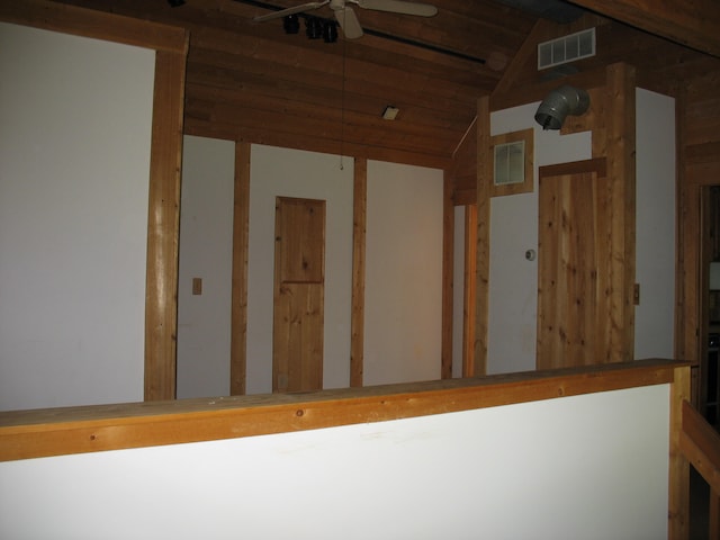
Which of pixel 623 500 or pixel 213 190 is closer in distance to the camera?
pixel 623 500

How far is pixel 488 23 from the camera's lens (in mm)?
5145

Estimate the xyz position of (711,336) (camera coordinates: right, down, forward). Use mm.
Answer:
(2754, 524, 4750)

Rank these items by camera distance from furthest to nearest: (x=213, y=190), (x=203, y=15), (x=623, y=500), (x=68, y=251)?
(x=213, y=190)
(x=203, y=15)
(x=68, y=251)
(x=623, y=500)

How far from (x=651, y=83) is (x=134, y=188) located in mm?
3685

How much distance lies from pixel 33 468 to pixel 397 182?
5113 mm

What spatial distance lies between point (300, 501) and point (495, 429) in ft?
2.41

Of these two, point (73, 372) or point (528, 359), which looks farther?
point (528, 359)

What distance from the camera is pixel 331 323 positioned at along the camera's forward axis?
5676 mm

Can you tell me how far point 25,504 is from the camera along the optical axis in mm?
1329

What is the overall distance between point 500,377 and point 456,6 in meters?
3.73

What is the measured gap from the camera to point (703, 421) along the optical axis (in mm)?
2512

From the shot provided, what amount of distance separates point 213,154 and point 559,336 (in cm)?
307

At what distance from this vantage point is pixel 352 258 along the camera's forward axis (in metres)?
5.81

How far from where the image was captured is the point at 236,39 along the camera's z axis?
4.49m

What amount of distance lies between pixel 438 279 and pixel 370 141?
5.37ft

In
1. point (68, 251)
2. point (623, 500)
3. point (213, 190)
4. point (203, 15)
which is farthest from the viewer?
point (213, 190)

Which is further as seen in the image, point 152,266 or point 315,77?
point 315,77

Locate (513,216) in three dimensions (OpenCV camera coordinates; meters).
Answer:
(1.16, -0.40, 4.57)

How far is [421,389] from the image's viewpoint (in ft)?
6.10

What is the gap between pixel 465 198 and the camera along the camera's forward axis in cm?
633

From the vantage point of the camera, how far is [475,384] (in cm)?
198

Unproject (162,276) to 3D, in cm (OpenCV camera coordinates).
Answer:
(-101, 3, 310)
